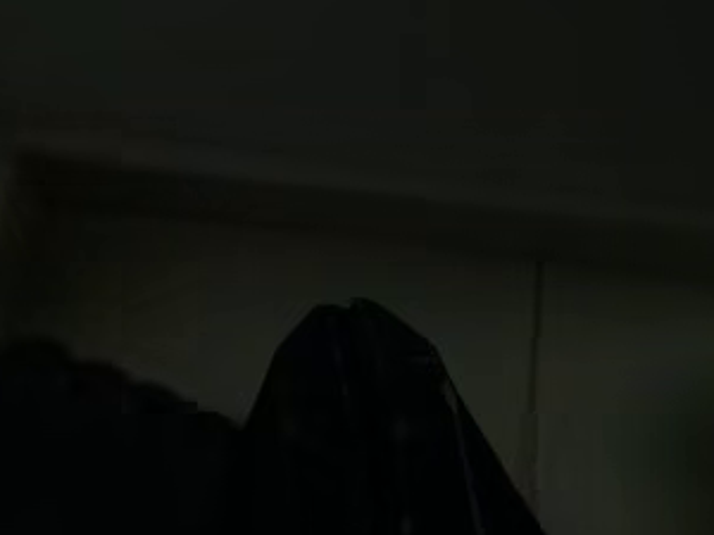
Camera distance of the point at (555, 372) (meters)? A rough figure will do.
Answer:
0.72 meters.
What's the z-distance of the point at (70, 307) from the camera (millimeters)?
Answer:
748 millimeters.
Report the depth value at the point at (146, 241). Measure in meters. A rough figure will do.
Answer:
0.76 meters.
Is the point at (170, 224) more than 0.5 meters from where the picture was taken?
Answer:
Yes.
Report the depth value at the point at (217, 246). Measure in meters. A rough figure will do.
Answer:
0.76 meters.
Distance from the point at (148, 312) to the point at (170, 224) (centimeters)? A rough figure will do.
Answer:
7 centimeters.
